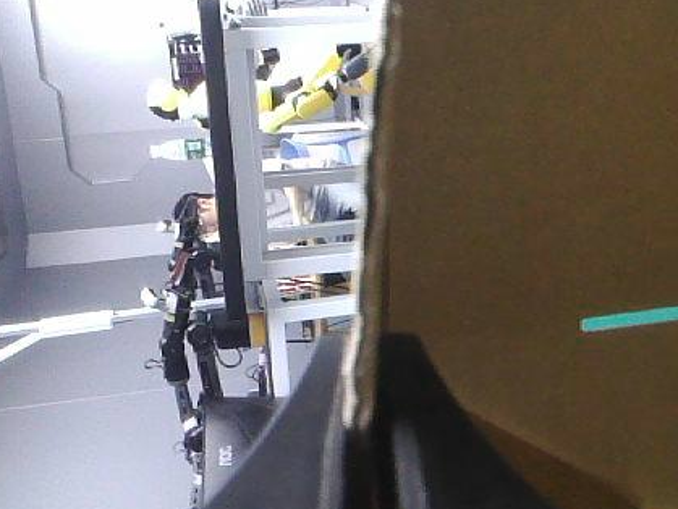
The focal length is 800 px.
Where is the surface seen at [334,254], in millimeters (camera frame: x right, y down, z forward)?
(-12, -1, 2076)

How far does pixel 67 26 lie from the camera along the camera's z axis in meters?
4.901

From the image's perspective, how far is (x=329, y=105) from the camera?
3.309m

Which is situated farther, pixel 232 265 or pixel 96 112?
pixel 96 112

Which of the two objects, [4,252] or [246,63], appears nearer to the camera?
[246,63]

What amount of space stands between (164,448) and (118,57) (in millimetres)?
2509

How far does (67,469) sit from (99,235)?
79.75 inches

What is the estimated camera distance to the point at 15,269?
531.9 cm

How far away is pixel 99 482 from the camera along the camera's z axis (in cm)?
365.3

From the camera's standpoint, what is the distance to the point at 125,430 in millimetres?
3936

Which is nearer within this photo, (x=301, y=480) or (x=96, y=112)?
(x=301, y=480)

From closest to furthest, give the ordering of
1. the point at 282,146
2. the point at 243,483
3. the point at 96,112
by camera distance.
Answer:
1. the point at 243,483
2. the point at 282,146
3. the point at 96,112

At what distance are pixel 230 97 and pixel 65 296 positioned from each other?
3.638m

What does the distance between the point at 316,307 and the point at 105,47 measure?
11.444 ft

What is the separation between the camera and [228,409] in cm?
199.3

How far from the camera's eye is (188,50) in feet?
10.820

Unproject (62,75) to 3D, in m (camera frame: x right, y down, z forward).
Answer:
(-1.728, -1.127, 4.999)

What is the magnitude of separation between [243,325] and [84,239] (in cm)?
368.5

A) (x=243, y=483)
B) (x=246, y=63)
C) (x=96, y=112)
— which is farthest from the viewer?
(x=96, y=112)

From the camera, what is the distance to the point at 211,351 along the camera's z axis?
2067 millimetres

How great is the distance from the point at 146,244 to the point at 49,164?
2.656 ft

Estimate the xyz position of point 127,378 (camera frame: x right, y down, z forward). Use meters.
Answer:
(-1.100, 0.642, 4.294)

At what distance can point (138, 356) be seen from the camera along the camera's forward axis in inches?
175.78
